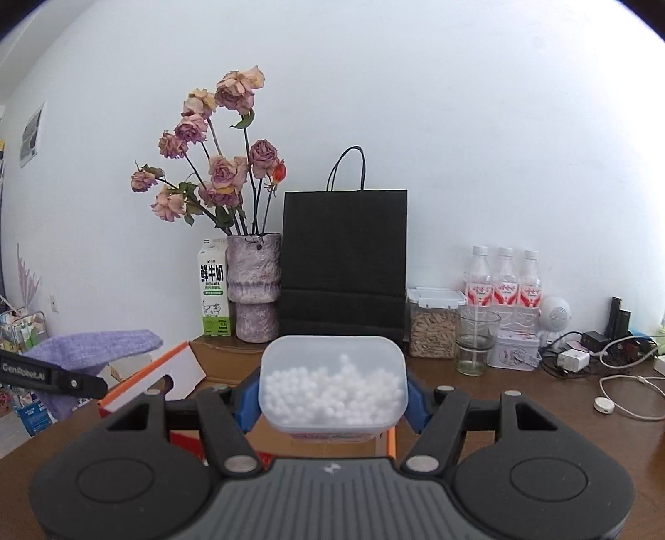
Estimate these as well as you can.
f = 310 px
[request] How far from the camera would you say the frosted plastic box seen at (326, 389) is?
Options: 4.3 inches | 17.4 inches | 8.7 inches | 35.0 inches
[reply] 4.3 inches
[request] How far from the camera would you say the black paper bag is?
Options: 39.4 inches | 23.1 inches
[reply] 23.1 inches
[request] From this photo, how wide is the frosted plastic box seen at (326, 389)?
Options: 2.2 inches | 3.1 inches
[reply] 2.2 inches
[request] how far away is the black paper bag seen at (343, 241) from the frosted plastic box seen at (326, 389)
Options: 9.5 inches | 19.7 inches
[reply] 19.7 inches
